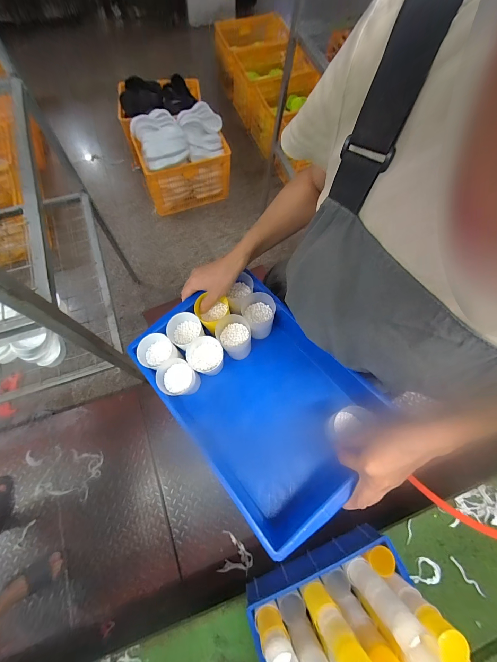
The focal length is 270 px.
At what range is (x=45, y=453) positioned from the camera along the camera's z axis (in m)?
1.12

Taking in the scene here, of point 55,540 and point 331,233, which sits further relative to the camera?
point 55,540

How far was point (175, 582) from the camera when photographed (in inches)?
40.08

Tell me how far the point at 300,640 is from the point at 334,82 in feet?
3.08

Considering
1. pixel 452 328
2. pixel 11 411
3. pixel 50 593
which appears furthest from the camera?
pixel 11 411

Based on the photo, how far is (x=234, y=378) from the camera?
1.750ft

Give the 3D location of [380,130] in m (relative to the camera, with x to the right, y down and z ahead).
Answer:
(0.101, -0.154, 0.214)

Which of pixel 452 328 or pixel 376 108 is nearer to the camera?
pixel 376 108

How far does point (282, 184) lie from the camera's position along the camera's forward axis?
2591 mm

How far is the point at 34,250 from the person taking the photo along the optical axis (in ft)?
2.00

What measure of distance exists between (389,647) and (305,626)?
16.7 centimetres

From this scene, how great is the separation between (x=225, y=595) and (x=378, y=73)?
1447 millimetres

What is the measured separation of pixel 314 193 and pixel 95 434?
1266mm

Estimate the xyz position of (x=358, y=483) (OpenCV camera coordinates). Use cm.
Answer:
(14.5, 20.3, 35.7)

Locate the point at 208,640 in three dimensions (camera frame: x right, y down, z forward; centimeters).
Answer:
(-10.6, 81.4, 67.6)

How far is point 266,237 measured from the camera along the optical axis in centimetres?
46.2

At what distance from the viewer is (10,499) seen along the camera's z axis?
1.08 metres

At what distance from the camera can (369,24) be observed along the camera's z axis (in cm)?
20.8

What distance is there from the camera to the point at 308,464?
0.47 m

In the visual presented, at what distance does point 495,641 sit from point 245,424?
96.7 cm

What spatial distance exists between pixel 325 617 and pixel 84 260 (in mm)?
1849

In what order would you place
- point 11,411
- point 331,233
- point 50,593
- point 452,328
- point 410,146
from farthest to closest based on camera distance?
point 11,411 > point 50,593 > point 331,233 > point 452,328 > point 410,146

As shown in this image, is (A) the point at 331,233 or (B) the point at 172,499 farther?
(B) the point at 172,499
